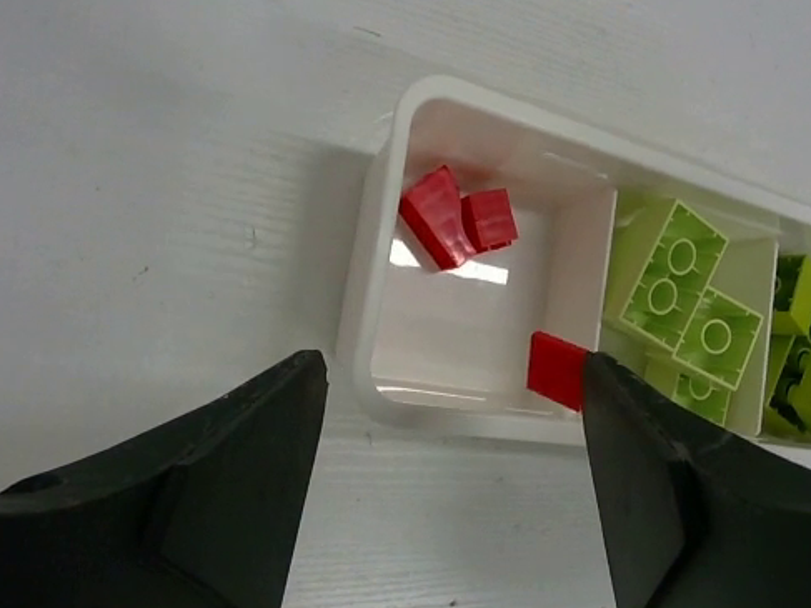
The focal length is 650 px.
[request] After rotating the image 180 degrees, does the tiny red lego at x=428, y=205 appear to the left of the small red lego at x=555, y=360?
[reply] no
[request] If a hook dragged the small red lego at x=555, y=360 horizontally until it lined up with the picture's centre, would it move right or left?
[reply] left
